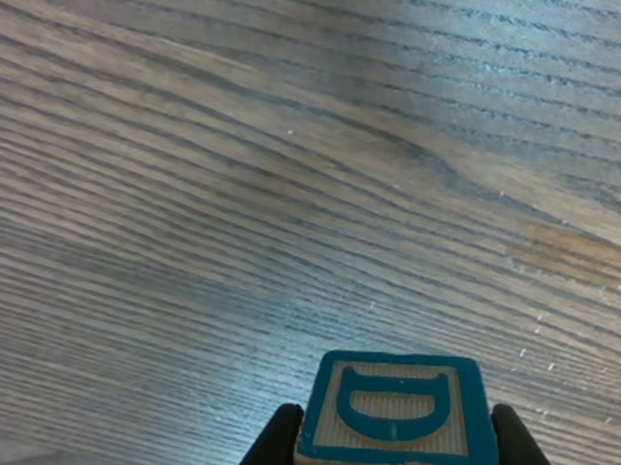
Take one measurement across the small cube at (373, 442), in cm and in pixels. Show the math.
Physical size ≈ 3.1 cm
Edges: (296, 442), (495, 442)
Size in pixels = 495 - 296 = 199 px
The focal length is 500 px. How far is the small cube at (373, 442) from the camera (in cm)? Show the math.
Distance from the camera = focal length · physical size / size in pixels = 500 · 3.1 / 199 = 7.8 cm
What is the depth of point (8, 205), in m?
0.17
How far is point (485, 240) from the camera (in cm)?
17.0
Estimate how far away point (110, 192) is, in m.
0.16
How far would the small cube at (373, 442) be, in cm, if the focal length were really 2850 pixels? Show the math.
Distance from the camera = focal length · physical size / size in pixels = 2850 · 3.1 / 199 = 44.4 cm
